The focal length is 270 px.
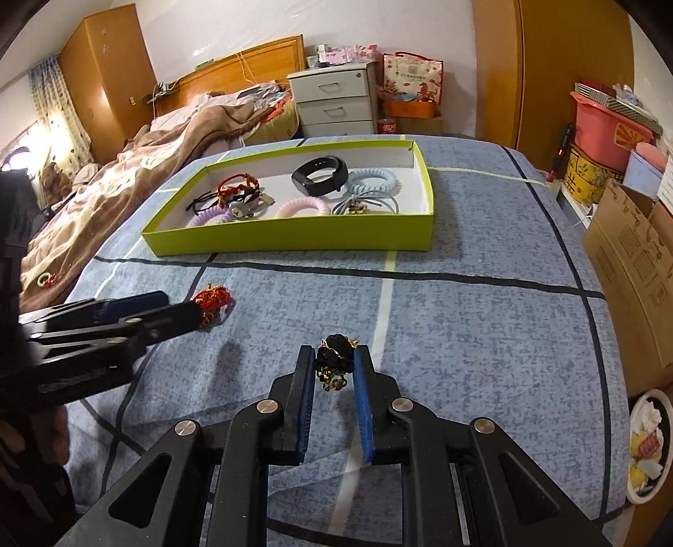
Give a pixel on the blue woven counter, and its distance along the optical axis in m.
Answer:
(486, 343), 0.135 m

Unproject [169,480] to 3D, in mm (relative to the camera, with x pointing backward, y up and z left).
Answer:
(-39, -48, 39)

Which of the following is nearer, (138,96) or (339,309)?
(339,309)

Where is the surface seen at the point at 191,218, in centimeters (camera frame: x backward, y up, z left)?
(-28.7, 6.9, 17.4)

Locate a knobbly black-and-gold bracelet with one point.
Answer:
(336,361)

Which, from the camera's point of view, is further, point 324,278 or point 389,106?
point 389,106

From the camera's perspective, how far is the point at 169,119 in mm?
1474

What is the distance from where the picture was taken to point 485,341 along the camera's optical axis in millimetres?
136

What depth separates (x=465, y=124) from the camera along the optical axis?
142.1 centimetres

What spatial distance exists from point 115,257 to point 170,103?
2.265 m

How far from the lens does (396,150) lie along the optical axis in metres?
0.277

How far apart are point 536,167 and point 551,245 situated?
3.072ft

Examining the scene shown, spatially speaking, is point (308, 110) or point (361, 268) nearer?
point (361, 268)

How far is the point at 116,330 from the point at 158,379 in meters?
0.071

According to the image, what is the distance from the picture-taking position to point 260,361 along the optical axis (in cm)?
15.0

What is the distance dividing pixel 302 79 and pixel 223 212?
119.7 cm

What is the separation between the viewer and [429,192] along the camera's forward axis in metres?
0.193

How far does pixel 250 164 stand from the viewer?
0.316m

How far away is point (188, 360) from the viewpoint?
15.4cm
